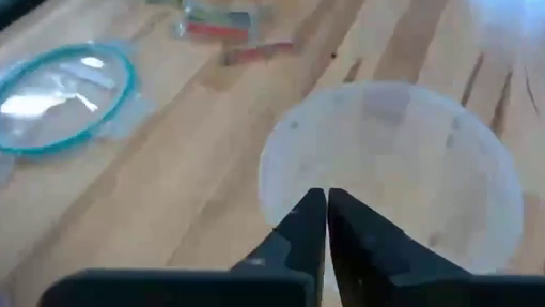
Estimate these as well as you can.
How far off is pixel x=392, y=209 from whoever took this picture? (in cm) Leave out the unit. 28.2
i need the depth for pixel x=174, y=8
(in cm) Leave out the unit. 47.9
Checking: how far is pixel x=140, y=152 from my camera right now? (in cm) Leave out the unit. 34.0
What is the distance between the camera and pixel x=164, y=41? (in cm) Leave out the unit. 43.7
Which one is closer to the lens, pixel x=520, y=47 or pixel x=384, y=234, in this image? pixel x=384, y=234
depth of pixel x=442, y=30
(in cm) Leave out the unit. 40.7
